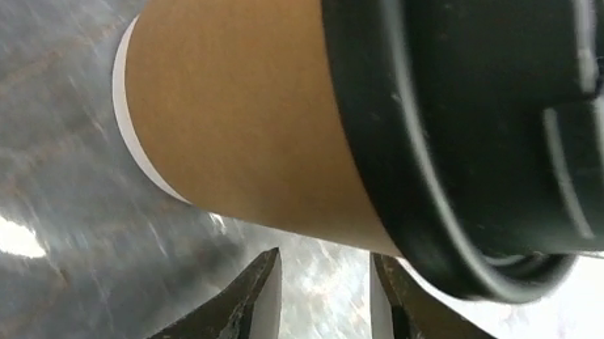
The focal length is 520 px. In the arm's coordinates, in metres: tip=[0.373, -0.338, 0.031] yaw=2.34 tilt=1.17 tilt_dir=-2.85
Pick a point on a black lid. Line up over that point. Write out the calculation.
Black lid: pixel (493, 9)
Spot straight below the gripper: (274, 260)
Error right in the picture ≈ -0.048 m (measured parallel to the ground, though from here the point appears right of the landing spot)
Error up in the picture ≈ 0.035 m
Picture right, in the arm's axes = (cos(yaw), sin(yaw)) = (cos(2.34), sin(2.34)) = (-0.696, 0.718)
Picture up, in the arm's axes = (-sin(yaw), cos(yaw)) = (-0.718, -0.696)
Move = error right · picture right + error up · picture up = -0.048 · (-0.696, 0.718) + 0.035 · (-0.718, -0.696) = (0.008, -0.059) m
Goal = tip + move = (0.373, -0.338) + (0.008, -0.059) = (0.381, -0.397) m
Distance to move = √(0.008² + (-0.059)²) = 0.060 m
Lined up already (within 0.02 m)? 0.060 ≥ 0.02, so no
